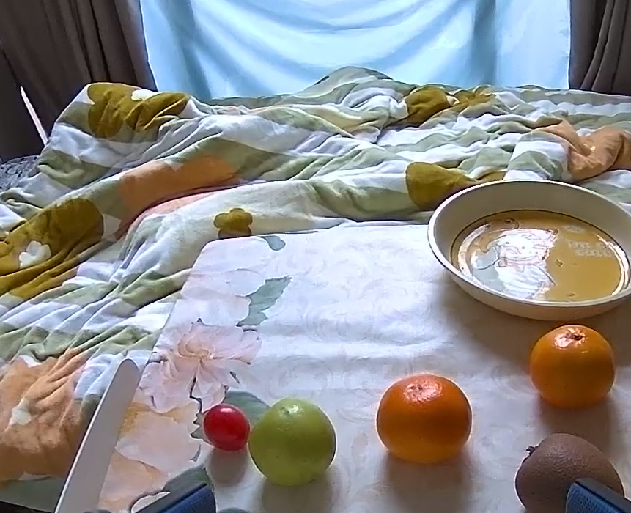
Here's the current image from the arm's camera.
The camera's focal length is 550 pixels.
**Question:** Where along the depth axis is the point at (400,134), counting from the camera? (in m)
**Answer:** 1.209

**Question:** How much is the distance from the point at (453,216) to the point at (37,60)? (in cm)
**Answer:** 152.9

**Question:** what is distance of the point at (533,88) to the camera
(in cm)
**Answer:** 135.9

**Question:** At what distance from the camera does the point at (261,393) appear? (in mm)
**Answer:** 385

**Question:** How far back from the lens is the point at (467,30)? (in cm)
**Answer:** 153.7

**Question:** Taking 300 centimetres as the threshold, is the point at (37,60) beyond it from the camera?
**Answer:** no

